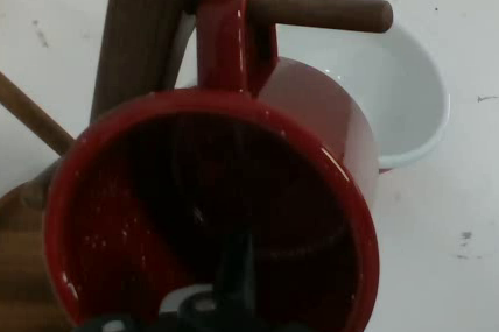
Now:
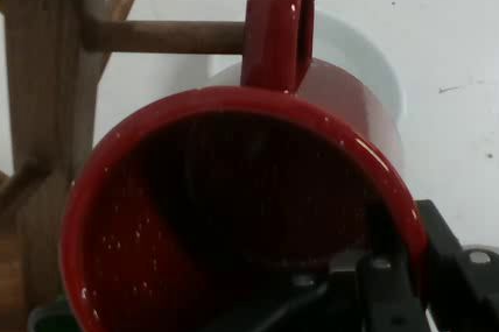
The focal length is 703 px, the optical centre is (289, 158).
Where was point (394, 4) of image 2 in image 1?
[437, 9]
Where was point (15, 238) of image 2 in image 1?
hidden
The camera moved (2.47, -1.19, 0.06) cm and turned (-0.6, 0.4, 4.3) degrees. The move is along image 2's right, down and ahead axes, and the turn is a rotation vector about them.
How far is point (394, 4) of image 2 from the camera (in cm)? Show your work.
Same point in image 1: (437, 9)
Lens distortion: small
With the camera's turn undone = (437, 9) rotated by (0.6, -0.4, -4.3) degrees = (420, -9)
Shift in x = 420 - 394 = 26 px
Pixels from centre = 420 - 289 = 131 px
Depth = (focal length * move right - pixels from centre * move ahead) / shift = (703 * 2.47 - 131 * 0.06) / 26 = (1736.41 - 7.86) / 26 = 1728.55 / 26 = 66.5 cm
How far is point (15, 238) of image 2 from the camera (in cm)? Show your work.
Same point in image 1: hidden, so can't triangulate
Depth by eye ~ 43.0 cm
